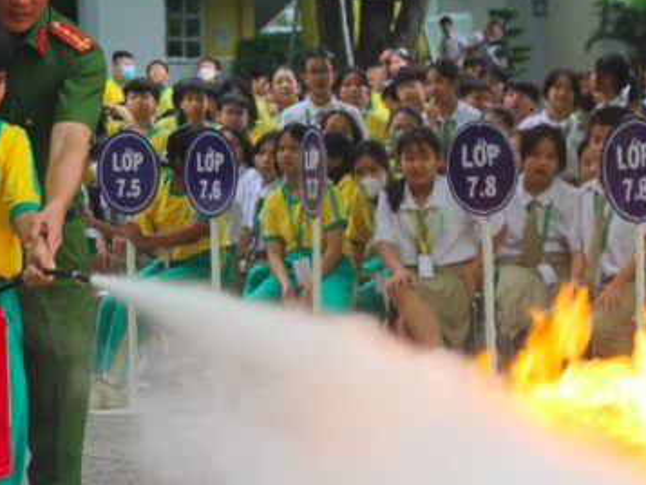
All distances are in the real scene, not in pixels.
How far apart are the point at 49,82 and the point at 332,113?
7053mm

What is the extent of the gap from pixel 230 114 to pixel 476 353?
3990 millimetres

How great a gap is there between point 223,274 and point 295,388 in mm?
6647

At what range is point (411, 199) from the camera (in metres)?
11.5

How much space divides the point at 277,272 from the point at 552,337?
9.82 feet

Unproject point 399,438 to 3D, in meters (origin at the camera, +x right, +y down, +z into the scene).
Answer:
(0.22, 0.57, 6.28)

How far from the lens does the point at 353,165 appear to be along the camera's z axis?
1288 cm

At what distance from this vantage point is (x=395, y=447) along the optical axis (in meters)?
6.30

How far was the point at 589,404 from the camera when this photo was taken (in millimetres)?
6959

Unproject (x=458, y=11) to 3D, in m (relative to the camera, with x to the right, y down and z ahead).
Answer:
(2.65, -4.50, 42.06)

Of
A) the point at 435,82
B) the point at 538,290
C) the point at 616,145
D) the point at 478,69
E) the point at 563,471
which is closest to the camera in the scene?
the point at 563,471

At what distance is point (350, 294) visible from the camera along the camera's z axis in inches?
479

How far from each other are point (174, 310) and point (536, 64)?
3689cm

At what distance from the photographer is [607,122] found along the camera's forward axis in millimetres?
12015

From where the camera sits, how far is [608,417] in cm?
709

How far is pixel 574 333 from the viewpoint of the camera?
10.4 metres

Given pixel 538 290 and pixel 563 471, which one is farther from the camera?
pixel 538 290

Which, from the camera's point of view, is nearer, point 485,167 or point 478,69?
point 485,167

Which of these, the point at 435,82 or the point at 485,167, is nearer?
the point at 485,167

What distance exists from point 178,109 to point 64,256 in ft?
27.0

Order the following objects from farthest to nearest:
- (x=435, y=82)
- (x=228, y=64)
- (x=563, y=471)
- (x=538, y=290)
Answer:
(x=228, y=64)
(x=435, y=82)
(x=538, y=290)
(x=563, y=471)

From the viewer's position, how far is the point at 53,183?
6.75 meters

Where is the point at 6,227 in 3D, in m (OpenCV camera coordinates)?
(-0.98, -0.05, 6.65)
